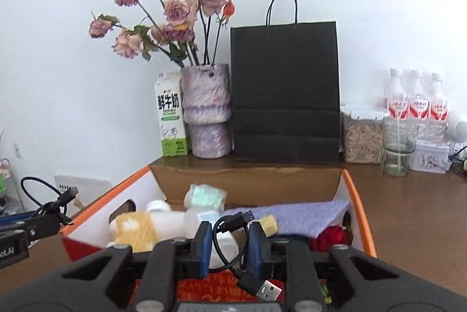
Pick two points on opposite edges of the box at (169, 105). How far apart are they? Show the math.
True size ≈ 23.8 cm
Edges: (166, 73), (175, 155)
Apparent size = sqrt((175 - 166)^2 + (155 - 73)^2) = 82 px
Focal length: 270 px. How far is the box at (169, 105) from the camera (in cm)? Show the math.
Depth = focal length * true size / apparent size = 270 * 23.8 / 82 = 78.4 cm
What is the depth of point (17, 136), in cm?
122.2
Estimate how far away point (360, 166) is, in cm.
59.4
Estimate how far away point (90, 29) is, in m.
0.589
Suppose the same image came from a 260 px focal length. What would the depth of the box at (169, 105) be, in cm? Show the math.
Depth = focal length * true size / apparent size = 260 * 23.8 / 82 = 75.5 cm
